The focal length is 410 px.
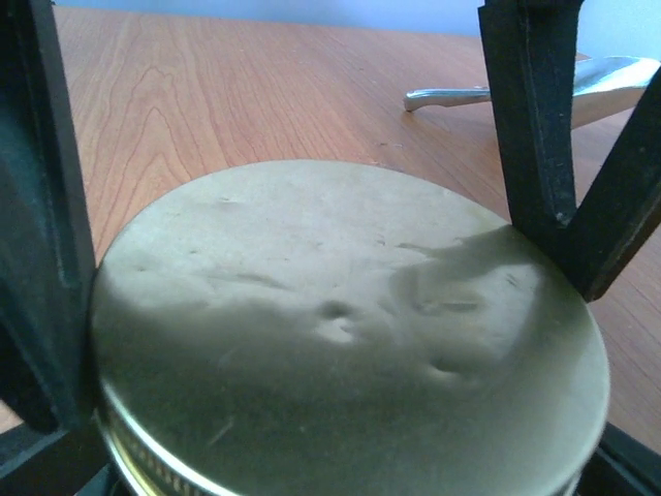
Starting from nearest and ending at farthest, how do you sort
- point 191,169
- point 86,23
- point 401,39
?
point 191,169 → point 86,23 → point 401,39

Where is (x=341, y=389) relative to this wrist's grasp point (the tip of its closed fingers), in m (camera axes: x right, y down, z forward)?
(0.000, -0.015, -0.043)

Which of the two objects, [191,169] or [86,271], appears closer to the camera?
[86,271]

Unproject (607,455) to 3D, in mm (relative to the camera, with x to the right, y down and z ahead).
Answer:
(40, 30, 59)

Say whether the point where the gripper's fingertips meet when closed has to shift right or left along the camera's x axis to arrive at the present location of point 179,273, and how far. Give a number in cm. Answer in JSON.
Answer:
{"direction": "left", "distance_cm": 2.5}

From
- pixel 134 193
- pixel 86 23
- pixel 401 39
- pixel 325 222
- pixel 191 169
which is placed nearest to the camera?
pixel 325 222

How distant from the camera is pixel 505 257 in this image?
7.8 centimetres

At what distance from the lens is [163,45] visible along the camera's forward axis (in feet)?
1.248

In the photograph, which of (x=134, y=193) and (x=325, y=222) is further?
(x=134, y=193)

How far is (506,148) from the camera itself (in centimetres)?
8.7

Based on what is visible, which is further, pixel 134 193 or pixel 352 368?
pixel 134 193

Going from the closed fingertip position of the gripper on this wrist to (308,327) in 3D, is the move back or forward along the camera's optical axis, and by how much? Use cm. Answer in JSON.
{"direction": "back", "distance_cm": 3.6}

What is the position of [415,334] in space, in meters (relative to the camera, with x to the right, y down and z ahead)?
(0.013, 0.013, 0.061)

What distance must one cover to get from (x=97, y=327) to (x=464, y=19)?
71.8cm

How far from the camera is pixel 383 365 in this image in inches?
2.20

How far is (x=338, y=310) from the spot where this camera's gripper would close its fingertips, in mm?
41

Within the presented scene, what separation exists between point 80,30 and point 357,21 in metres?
0.364

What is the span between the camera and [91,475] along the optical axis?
0.060 m

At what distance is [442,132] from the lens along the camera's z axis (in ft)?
0.976

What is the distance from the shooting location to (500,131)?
0.088 meters

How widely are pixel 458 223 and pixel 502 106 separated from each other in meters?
0.028

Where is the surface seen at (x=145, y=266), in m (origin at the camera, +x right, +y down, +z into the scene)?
(-0.029, 0.003, 0.063)

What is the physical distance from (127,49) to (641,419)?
433 millimetres

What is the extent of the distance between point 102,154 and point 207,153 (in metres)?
0.055

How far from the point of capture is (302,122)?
28.1 cm

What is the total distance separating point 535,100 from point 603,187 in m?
0.024

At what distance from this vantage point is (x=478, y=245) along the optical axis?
7.9 cm
